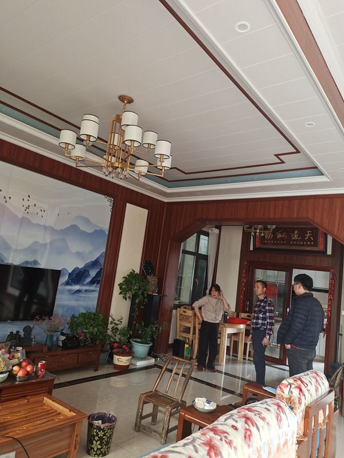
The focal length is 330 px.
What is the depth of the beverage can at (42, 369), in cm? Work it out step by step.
Endpoints: (42, 360), (40, 376)
Real span ≈ 15.4 cm
Span in the image = √((42 − 40)² + (376 − 360)²) = 16 px
Depth = focal length × real span ÷ span in the image = 330 × 15.4 ÷ 16 = 317.6 cm
